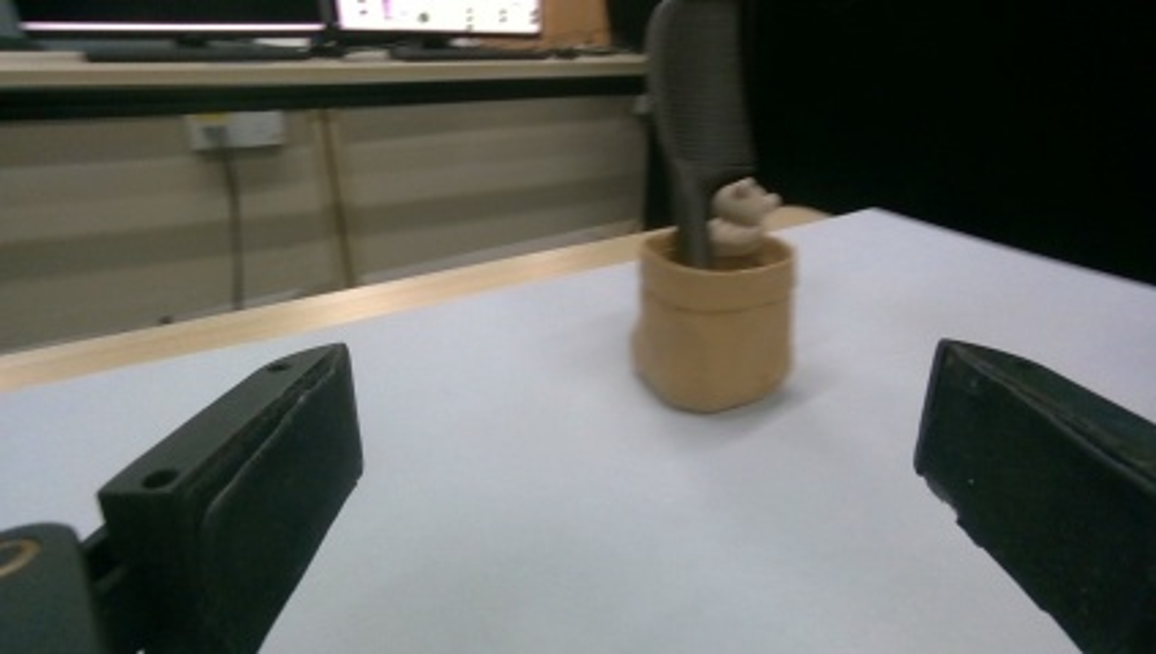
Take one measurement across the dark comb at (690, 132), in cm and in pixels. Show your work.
Actual span ≈ 5.0 cm
Endpoints: (657, 136), (749, 125)
Apparent span = √((749 − 657)² + (136 − 125)²) = 93 px
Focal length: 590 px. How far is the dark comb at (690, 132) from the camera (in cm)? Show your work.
Depth = focal length × actual span ÷ apparent span = 590 × 5.0 ÷ 93 = 31.7 cm
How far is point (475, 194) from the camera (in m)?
1.605
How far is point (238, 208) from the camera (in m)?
1.270
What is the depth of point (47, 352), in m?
0.374
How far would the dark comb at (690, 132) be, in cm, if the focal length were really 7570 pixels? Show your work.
Depth = focal length × actual span ÷ apparent span = 7570 × 5.0 ÷ 93 = 407.0 cm
